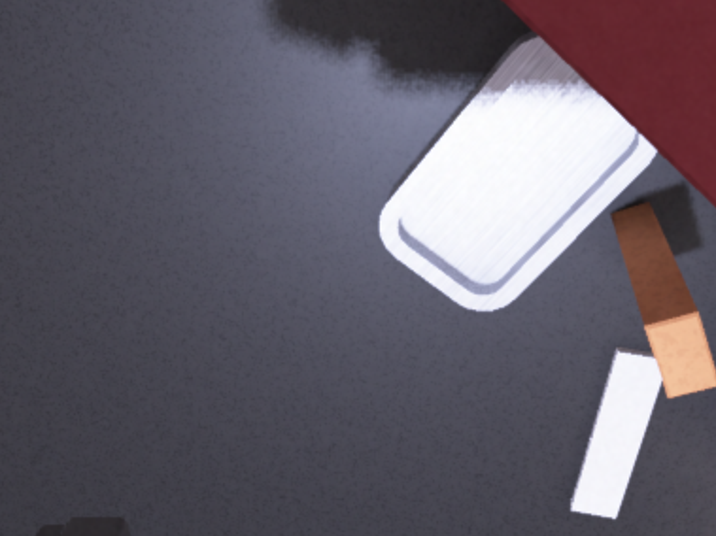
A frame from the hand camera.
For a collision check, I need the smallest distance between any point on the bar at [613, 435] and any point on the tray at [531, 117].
1.8 inches

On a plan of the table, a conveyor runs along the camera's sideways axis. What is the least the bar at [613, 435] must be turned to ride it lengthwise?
85°

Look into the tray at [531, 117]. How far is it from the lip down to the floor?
0.3 inches

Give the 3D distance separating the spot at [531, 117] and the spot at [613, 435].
5.2 inches

